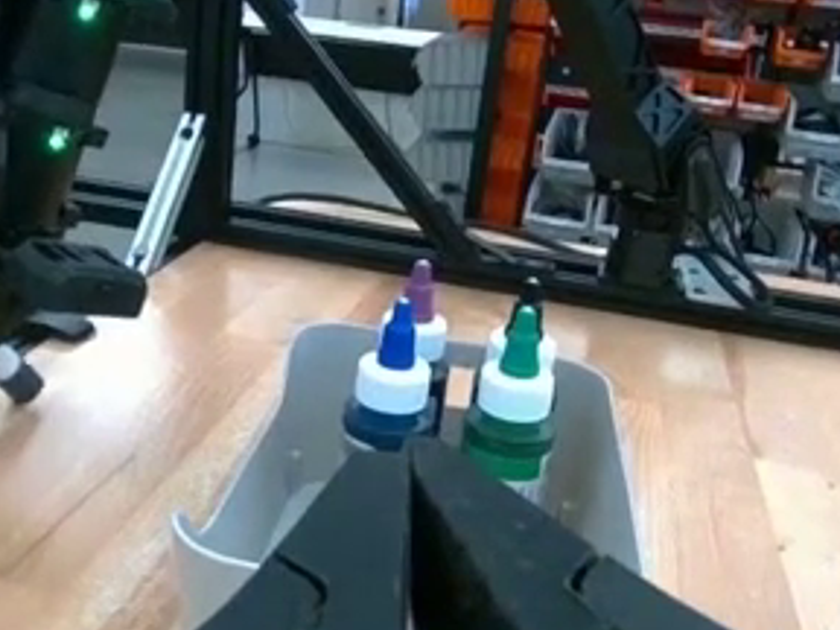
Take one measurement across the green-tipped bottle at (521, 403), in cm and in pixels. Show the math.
Physical span: about 2.9 cm
Opposite edges: (473, 403), (552, 403)
Apparent span = 552 - 473 = 79 px
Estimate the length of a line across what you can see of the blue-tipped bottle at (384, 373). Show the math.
Physical span: about 2.7 cm
Opposite edges: (357, 371), (430, 377)
Apparent span = sqrt((430 - 357)^2 + (377 - 371)^2) = 73 px
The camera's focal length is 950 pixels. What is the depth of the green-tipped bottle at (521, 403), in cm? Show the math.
Depth = focal length * physical span / apparent span = 950 * 2.9 / 79 = 34.9 cm
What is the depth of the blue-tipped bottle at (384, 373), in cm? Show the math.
Depth = focal length * physical span / apparent span = 950 * 2.7 / 73 = 35.1 cm
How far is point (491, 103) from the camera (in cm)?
248.6
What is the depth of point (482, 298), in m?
0.72
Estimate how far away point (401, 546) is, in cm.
7.7
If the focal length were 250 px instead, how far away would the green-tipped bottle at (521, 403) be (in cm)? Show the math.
Depth = focal length * physical span / apparent span = 250 * 2.9 / 79 = 9.2 cm
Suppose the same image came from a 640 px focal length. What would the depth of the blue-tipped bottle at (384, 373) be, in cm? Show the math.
Depth = focal length * physical span / apparent span = 640 * 2.7 / 73 = 23.7 cm
